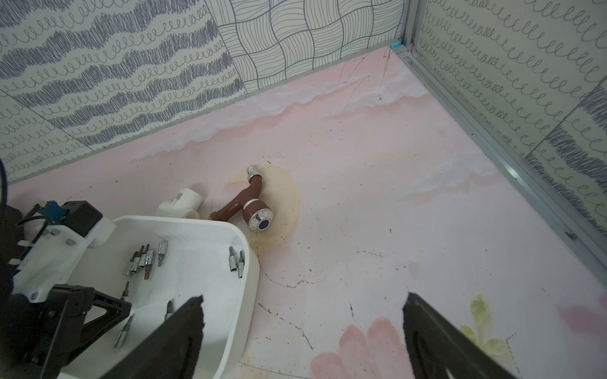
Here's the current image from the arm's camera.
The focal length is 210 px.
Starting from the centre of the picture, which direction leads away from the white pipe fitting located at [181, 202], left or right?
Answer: right
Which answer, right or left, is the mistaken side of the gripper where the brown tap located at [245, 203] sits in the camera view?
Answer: right
